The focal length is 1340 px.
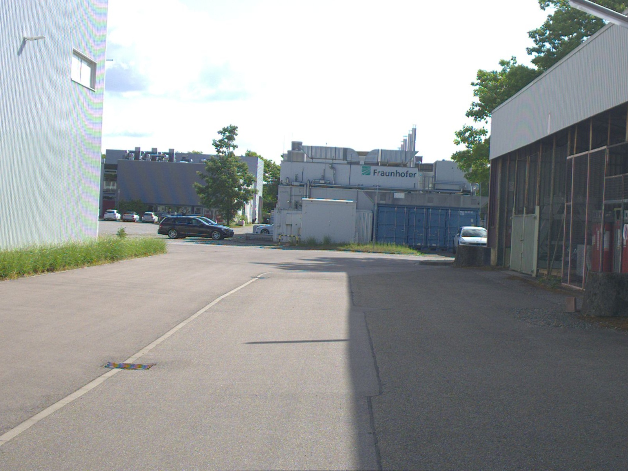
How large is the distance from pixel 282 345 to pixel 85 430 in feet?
23.0

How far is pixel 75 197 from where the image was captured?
43.4 metres

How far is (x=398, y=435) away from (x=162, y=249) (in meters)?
36.9

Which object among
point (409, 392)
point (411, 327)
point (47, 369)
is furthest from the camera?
point (411, 327)

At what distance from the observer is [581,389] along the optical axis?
12.6m

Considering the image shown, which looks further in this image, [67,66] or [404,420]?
[67,66]

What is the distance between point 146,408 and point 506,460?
355 centimetres

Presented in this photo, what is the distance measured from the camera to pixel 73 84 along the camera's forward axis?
4215 centimetres

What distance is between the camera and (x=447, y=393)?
1215 centimetres

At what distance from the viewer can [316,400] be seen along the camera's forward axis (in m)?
11.4

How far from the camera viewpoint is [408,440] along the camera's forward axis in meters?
9.30

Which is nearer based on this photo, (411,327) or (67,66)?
(411,327)

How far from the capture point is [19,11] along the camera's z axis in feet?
115

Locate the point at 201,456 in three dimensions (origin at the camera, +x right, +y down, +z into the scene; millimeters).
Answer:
(-726, 1417, 8695)

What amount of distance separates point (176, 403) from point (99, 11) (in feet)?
118

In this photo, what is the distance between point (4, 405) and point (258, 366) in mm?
3888

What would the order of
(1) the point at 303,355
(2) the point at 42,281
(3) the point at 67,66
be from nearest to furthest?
(1) the point at 303,355
(2) the point at 42,281
(3) the point at 67,66

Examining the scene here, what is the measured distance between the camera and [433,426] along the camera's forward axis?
10.0m

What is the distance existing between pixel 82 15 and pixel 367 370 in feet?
102

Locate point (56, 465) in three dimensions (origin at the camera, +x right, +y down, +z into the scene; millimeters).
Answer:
(-1619, 1437, 8467)

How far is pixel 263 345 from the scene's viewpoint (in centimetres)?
1676

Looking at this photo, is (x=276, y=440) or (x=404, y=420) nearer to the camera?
(x=276, y=440)

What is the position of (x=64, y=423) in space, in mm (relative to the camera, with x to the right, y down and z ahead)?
(-1904, 1426, 10299)
